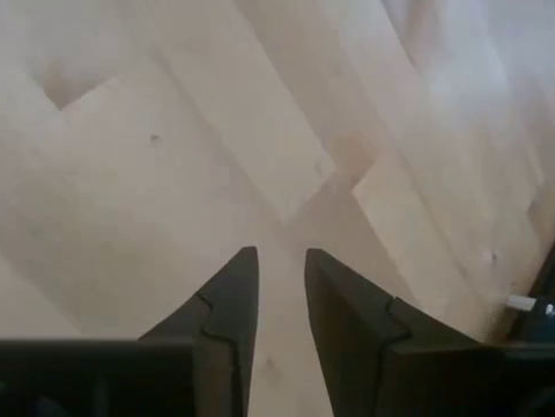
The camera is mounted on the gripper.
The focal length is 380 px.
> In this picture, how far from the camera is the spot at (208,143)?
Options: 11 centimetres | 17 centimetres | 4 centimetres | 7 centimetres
17 centimetres
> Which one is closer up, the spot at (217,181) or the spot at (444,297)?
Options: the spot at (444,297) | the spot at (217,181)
the spot at (217,181)
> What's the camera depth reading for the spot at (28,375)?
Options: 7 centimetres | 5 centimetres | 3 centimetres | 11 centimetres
3 centimetres
